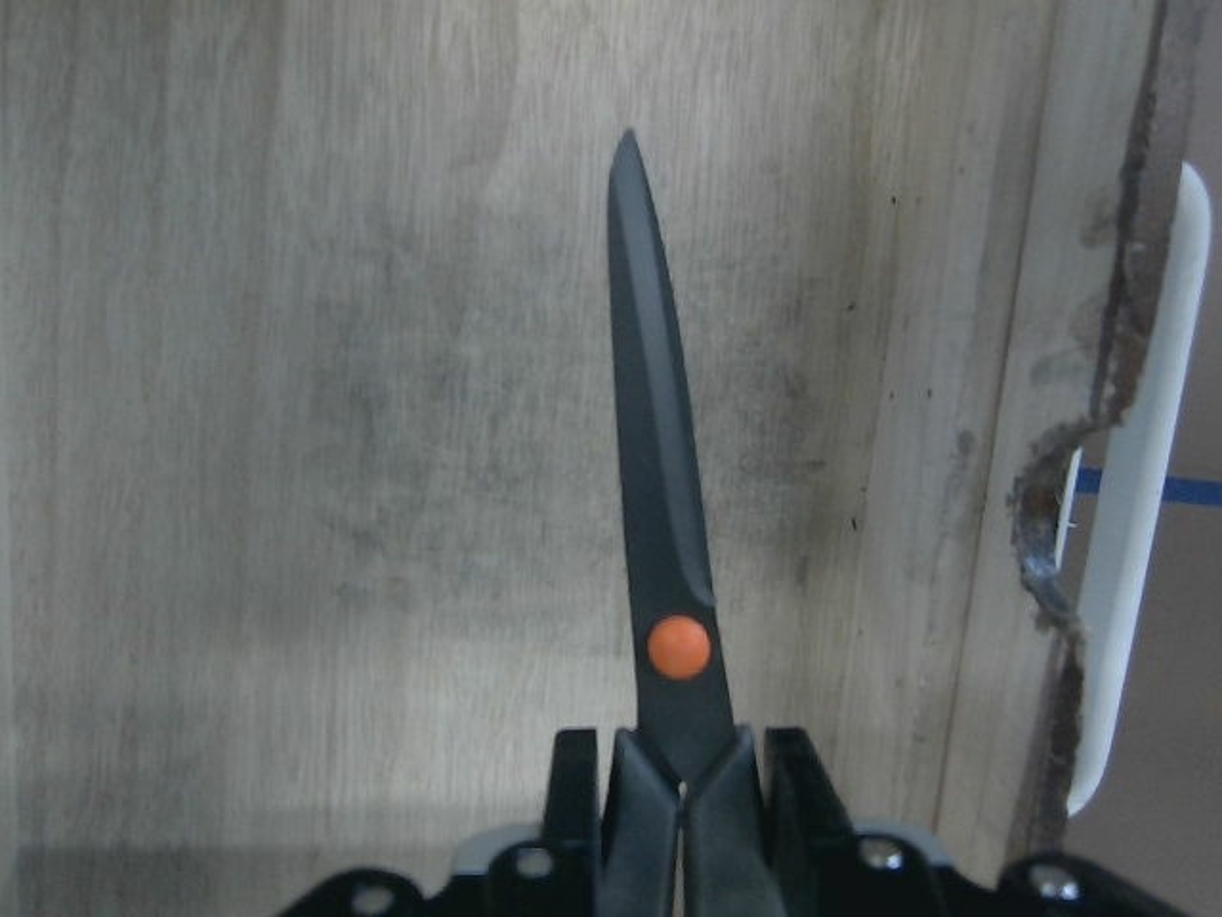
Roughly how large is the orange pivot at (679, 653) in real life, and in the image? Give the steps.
Real size ~ 1.0 cm
Endpoints: (679, 616), (679, 679)
Size in pixels = 679 - 616 = 63 px
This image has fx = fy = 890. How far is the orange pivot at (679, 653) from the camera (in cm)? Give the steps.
Depth = focal length * real size / size in pixels = 890 * 1.0 / 63 = 14.1 cm
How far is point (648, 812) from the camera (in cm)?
14.0
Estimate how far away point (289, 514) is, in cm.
21.1
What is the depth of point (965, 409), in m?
0.20
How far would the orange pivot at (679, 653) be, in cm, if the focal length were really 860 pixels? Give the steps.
Depth = focal length * real size / size in pixels = 860 * 1.0 / 63 = 13.7 cm
